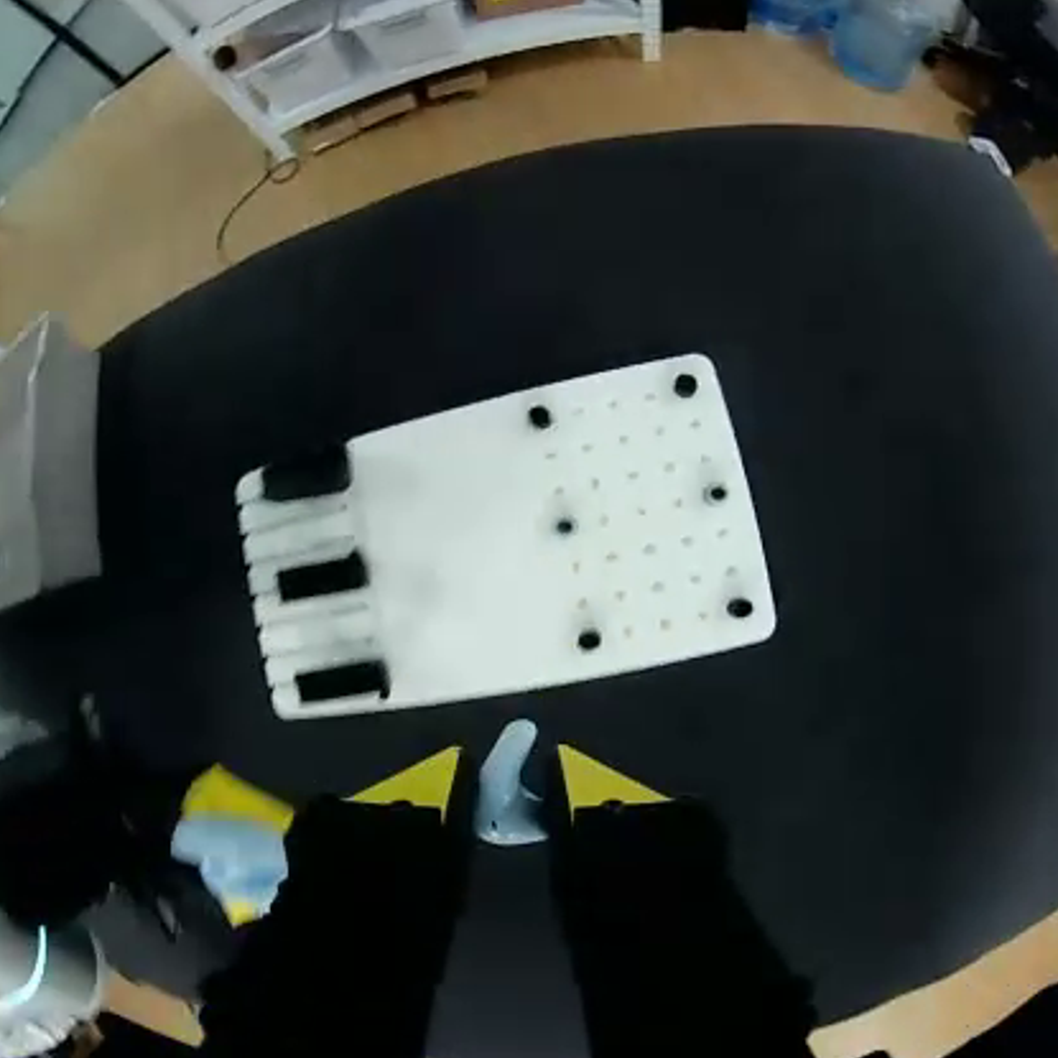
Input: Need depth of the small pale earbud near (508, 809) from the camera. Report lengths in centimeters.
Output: approx. 9.7 cm
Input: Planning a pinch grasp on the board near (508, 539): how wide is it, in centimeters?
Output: approx. 15.6 cm
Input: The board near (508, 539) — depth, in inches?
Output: approx. 11.2 in
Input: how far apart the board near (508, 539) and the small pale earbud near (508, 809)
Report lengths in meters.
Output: approx. 0.196 m
